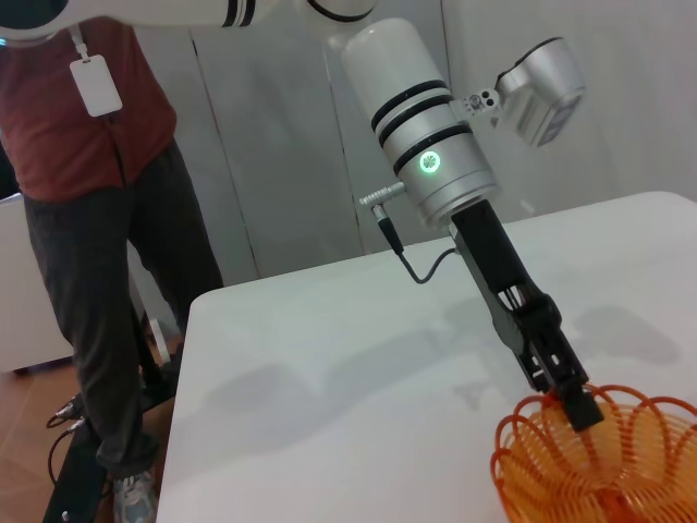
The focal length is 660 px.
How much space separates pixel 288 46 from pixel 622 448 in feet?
5.873

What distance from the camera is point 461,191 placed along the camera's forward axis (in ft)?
1.322

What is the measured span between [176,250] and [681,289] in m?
1.089

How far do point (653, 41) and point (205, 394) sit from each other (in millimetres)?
919

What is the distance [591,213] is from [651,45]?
0.451 metres

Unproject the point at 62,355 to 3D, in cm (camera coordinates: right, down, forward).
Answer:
(-97.5, 30.5, 221.5)

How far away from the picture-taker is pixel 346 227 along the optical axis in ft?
7.362

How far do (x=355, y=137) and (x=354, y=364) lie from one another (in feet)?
5.386

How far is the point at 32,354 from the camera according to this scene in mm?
2209

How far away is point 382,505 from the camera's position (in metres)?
0.423

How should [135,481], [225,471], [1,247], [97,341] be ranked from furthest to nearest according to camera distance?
[1,247]
[135,481]
[97,341]
[225,471]

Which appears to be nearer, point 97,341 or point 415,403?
point 415,403

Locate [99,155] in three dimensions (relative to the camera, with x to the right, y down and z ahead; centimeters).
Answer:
(-45.2, -19.2, 117.4)

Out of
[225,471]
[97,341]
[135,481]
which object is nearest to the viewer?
[225,471]

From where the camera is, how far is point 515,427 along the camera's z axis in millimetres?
384

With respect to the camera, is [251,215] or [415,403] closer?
[415,403]

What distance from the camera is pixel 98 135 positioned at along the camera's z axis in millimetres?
1157

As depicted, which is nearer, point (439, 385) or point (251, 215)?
point (439, 385)

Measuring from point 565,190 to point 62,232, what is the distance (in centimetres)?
107.4

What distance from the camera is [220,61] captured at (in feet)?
6.447

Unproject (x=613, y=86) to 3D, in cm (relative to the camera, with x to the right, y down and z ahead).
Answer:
(47.3, -32.6, 122.1)

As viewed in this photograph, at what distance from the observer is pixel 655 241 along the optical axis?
2.302ft

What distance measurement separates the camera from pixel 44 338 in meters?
2.192
